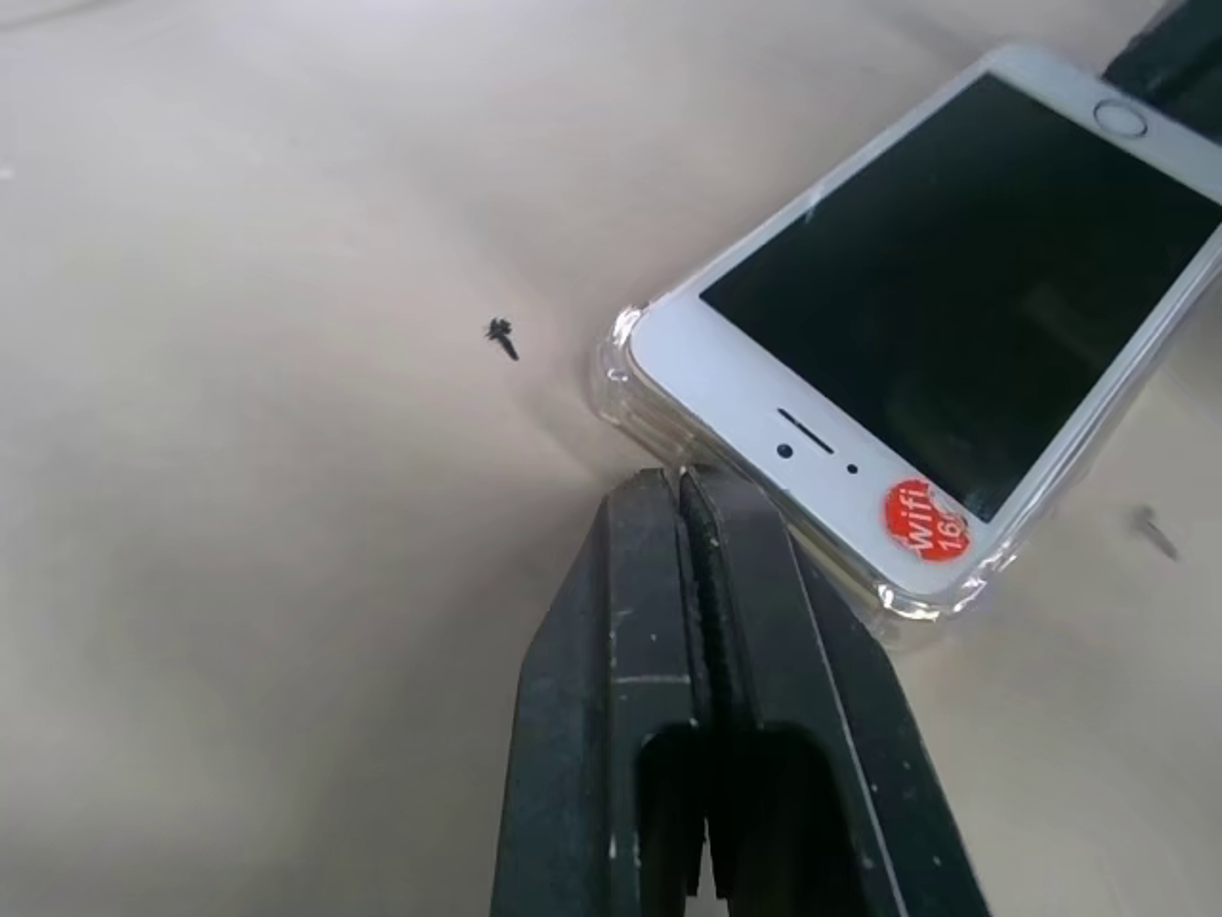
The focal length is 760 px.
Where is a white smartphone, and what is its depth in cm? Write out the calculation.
Position in the image: (881, 363)
Edge pixels: (828, 175), (1106, 411)
Apparent span = √((1106 - 828)² + (411 - 175)²) = 365 px
Physical span ≈ 5.9 cm
Depth = focal length × physical span / apparent span = 760 × 5.9 / 365 = 12.3 cm
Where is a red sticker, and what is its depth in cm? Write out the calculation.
Position in the image: (930, 530)
Edge pixels: (890, 490), (957, 555)
Apparent span = √((957 - 890)² + (555 - 490)²) = 93 px
Physical span ≈ 1.2 cm
Depth = focal length × physical span / apparent span = 760 × 1.2 / 93 = 9.8 cm
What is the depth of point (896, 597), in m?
0.10
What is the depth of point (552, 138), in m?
0.14
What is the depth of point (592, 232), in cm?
12.8
